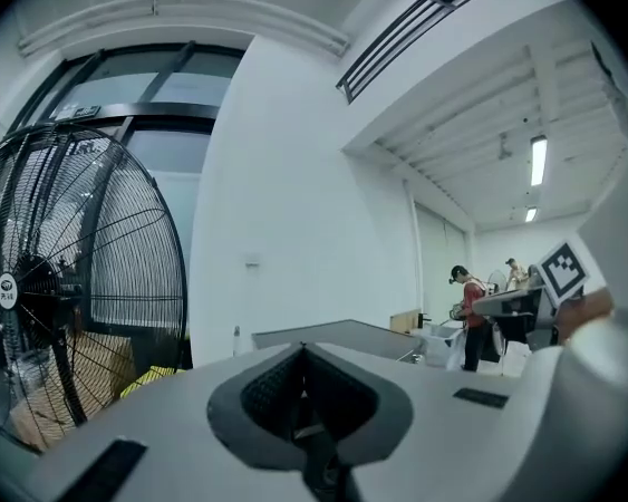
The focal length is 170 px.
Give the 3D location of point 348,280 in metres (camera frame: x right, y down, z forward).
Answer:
(0.294, 0.249, 1.403)

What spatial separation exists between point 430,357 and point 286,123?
2670mm

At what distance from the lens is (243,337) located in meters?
0.911

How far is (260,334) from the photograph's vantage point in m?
0.725

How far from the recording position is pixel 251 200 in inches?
42.86

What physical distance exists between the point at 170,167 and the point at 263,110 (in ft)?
3.237

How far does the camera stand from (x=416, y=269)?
6.698 ft

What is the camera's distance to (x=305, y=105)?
1.521 metres

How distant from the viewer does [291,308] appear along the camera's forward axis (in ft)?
3.638

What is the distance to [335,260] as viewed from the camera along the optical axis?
1361 millimetres

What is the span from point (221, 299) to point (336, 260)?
0.896 metres

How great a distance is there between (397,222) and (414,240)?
414 millimetres

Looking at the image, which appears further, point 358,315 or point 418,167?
point 418,167

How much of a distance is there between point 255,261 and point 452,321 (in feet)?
13.599

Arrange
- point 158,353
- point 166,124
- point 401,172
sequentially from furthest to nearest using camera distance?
point 401,172 → point 166,124 → point 158,353

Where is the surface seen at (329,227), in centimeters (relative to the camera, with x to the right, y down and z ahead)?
(12.9, -19.8, 138.6)

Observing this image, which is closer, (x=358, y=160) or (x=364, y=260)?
(x=364, y=260)

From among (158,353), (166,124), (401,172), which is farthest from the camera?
(401,172)

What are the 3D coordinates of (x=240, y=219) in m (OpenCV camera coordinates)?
(-0.477, -0.211, 1.031)

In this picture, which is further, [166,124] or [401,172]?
[401,172]

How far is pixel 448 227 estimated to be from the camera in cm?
350.0

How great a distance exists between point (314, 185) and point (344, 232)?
0.475m

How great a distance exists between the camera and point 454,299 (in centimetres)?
317.0
